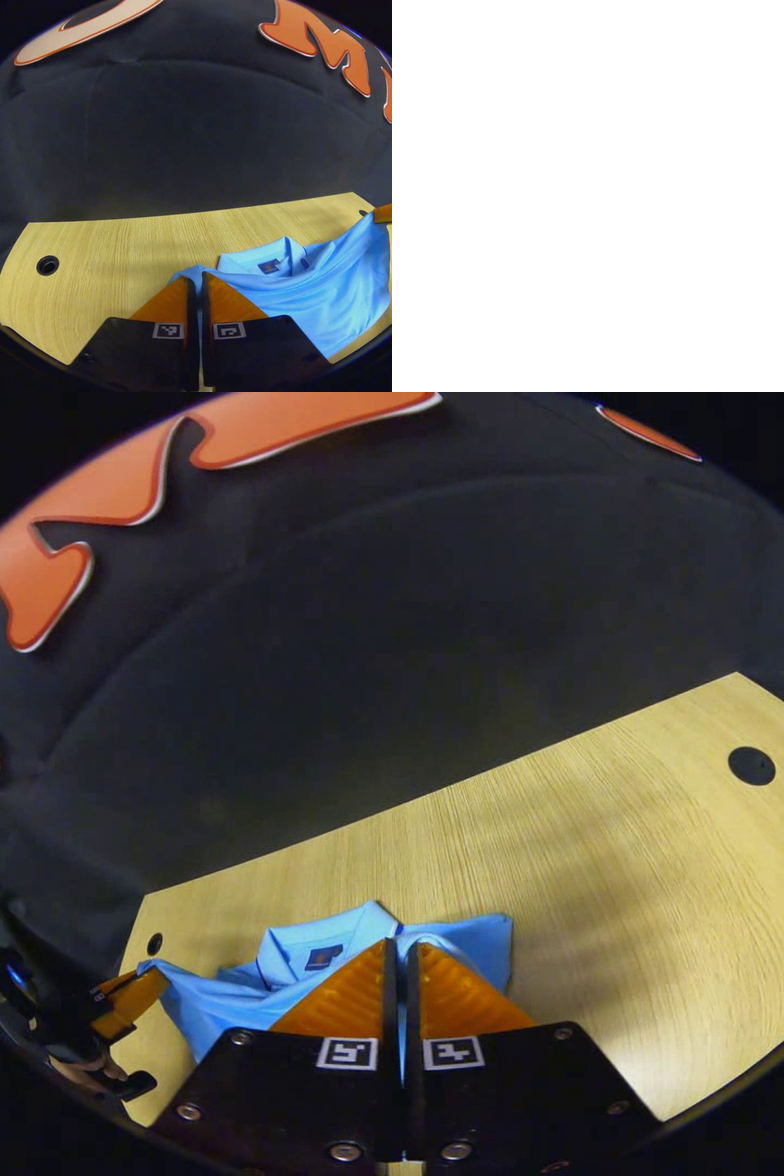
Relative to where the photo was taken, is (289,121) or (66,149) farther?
(289,121)

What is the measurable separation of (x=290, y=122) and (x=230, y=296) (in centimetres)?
28.9

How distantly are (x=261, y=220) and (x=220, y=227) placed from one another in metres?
0.099

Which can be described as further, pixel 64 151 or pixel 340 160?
pixel 340 160

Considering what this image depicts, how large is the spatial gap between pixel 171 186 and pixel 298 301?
29.4cm

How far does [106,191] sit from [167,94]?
19.6cm

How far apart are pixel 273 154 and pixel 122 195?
0.276m

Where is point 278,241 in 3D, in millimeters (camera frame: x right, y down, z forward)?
(159, 100, 299)

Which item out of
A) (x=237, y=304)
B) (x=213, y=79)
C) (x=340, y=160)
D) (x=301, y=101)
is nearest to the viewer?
(x=237, y=304)

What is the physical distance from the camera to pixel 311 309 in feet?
0.532

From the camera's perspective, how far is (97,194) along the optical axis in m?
0.264

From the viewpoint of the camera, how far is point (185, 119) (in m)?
0.210

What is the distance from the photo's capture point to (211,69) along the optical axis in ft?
0.532

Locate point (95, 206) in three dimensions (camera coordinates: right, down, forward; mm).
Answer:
(-183, 20, 282)

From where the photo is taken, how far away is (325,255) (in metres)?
0.223

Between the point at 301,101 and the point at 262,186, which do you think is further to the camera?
the point at 262,186

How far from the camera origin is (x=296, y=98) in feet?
0.663

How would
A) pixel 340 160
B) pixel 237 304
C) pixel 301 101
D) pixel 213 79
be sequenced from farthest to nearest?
1. pixel 340 160
2. pixel 301 101
3. pixel 213 79
4. pixel 237 304

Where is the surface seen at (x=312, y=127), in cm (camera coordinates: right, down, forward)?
(21.1, -14.6, 24.5)

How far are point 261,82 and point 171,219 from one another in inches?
12.88

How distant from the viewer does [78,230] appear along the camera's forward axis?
0.313 metres

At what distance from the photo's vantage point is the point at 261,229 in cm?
34.2

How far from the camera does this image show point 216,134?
23.3 cm
